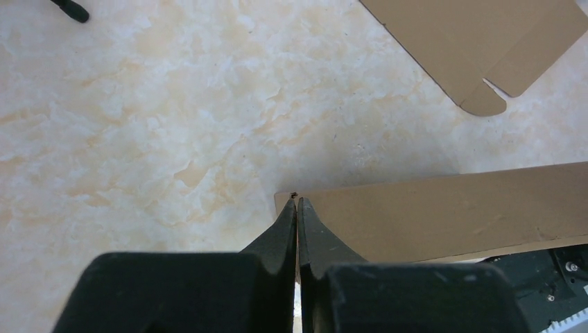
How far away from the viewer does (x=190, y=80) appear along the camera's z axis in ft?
1.24

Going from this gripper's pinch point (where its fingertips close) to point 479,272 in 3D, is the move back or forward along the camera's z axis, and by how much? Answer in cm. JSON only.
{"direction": "back", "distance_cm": 11.6}

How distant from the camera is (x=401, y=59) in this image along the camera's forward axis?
1.375 feet

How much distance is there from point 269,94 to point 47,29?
27.9 centimetres

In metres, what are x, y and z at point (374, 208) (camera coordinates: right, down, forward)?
(0.053, 0.029, 0.209)

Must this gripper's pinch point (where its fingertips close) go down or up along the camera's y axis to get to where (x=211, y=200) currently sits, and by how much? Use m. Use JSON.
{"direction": "down", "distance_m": 0.023}

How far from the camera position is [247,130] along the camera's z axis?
38.4 centimetres

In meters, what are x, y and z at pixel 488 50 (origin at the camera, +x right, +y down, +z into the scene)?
(0.278, -0.169, 0.434)

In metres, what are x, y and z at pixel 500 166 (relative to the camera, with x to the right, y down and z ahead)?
(0.290, -0.001, 0.428)

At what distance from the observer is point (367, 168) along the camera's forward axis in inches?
15.82

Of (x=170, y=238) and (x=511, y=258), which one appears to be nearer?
(x=170, y=238)

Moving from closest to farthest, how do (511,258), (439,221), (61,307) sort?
(439,221)
(61,307)
(511,258)

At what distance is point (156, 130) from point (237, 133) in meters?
0.10

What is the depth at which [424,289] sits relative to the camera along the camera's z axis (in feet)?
0.10

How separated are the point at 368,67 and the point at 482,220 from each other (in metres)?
0.27

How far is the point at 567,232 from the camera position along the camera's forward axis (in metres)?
0.20

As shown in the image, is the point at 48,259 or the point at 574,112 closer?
the point at 48,259

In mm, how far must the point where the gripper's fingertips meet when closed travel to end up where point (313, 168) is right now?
244

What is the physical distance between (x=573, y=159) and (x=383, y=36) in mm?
342

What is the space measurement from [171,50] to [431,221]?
0.36 meters

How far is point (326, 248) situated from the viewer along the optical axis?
0.09m

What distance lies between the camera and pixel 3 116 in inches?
13.72

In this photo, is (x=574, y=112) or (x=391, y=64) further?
(x=574, y=112)

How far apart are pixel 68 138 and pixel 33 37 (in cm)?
12.9

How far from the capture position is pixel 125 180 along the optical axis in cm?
36.1

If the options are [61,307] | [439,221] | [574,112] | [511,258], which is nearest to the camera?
[439,221]

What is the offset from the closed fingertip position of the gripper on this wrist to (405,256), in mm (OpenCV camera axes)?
(65, 36, 34)
